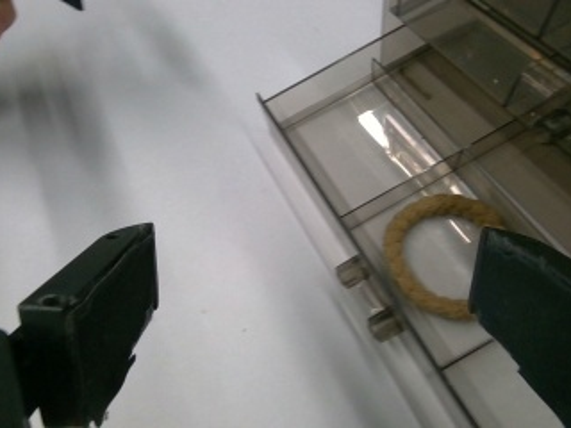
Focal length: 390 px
Prompt: What distance separates the table @ (x=120, y=134) from the open bottom drawer @ (x=359, y=168) in inches? Answer in a sentence.
Response: The distance of the table @ (x=120, y=134) from the open bottom drawer @ (x=359, y=168) is about 6.1 in.

Prompt: What distance separates the surface at (x=191, y=350) from the surface at (x=43, y=204) in inches? Answer in a sentence.
Response: The distance of the surface at (x=191, y=350) from the surface at (x=43, y=204) is about 5.5 in.

Prompt: What distance separates the surface at (x=184, y=100) from the surface at (x=384, y=255) in inches? Answer in a sentence.
Response: The distance of the surface at (x=184, y=100) from the surface at (x=384, y=255) is about 6.5 in.

Prompt: What distance separates the surface at (x=86, y=131) from the surface at (x=166, y=131) in inches? Answer in a sentence.
Response: The distance of the surface at (x=86, y=131) from the surface at (x=166, y=131) is about 2.4 in.

Prompt: Which is closest to the camera between the table @ (x=120, y=134) and the open bottom drawer @ (x=359, y=168)? Answer in a sentence.
Response: Depth-wise, of the table @ (x=120, y=134) and the open bottom drawer @ (x=359, y=168), the nearer is the open bottom drawer.

Prompt: Compare the surface at (x=197, y=400) with the surface at (x=166, y=131): which one is closer to the camera? Answer in a sentence.
Response: In the depth comparison of the surface at (x=197, y=400) and the surface at (x=166, y=131), the closer one is the surface at (x=197, y=400).

Prompt: Find the depth of the surface at (x=86, y=131). (Unit: inches) Answer in a sentence.
Response: Measured from the camera, the surface at (x=86, y=131) is 10.1 in away.

